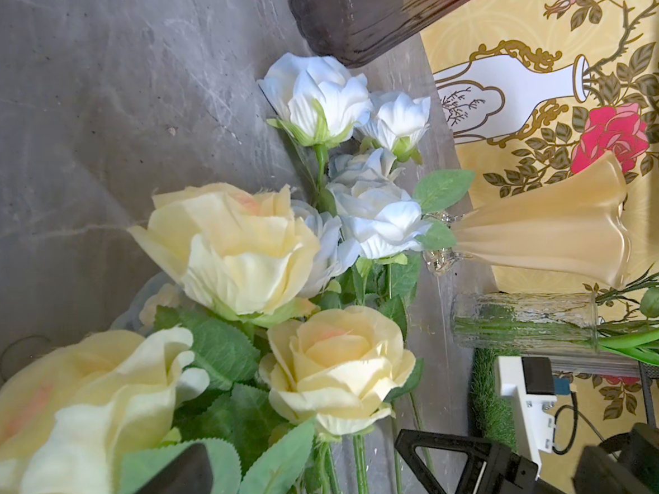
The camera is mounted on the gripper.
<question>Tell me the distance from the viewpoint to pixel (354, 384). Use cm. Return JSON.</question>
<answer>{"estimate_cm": 17.8}</answer>
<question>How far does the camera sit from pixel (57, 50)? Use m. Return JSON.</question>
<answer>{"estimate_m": 0.193}</answer>
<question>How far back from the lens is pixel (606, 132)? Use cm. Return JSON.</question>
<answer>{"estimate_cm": 52.5}</answer>
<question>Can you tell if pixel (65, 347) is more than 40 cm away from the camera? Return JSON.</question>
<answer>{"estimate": false}</answer>
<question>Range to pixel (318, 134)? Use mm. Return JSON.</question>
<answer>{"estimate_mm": 280}</answer>
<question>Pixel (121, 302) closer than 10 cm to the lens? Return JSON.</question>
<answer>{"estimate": false}</answer>
